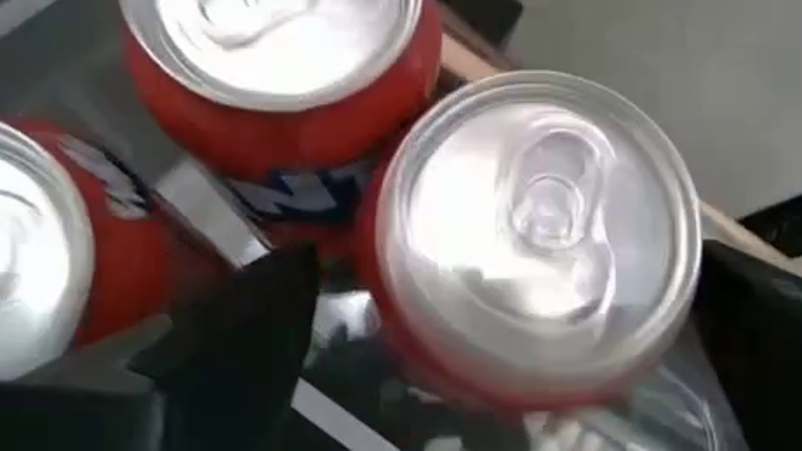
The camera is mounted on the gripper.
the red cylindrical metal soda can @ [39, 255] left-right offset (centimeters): left 7.1
